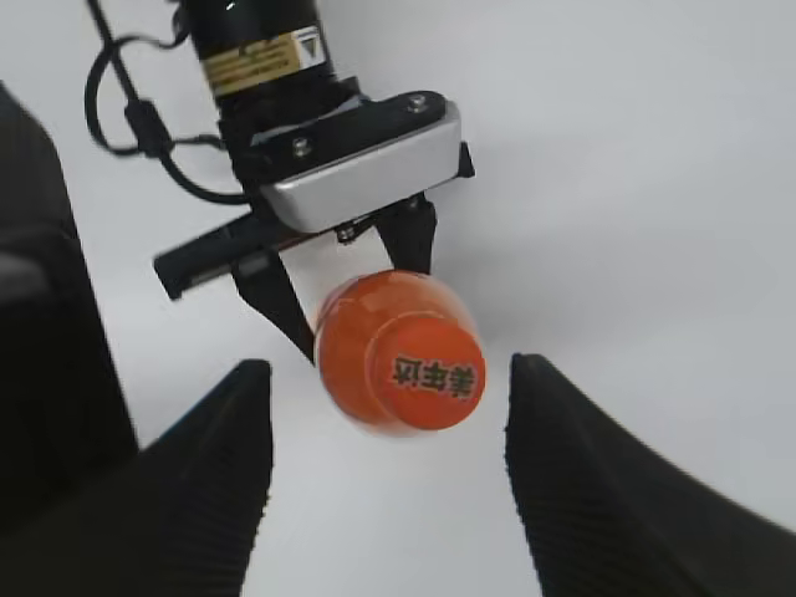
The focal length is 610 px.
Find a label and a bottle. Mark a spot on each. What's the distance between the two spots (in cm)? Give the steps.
Label: at (258, 62), depth ≈ 25.0 cm
Bottle: at (399, 360), depth ≈ 15.8 cm
Gap across the image ≈ 12.3 cm
Depth gap = 25.0 − 15.8 = 9.2 cm
Total distance = √(gap across the image² + depth gap²) = √(12.3² + 9.2²) = 15.4 cm
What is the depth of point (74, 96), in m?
0.38
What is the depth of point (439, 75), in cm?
41.0
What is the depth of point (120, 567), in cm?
6.0
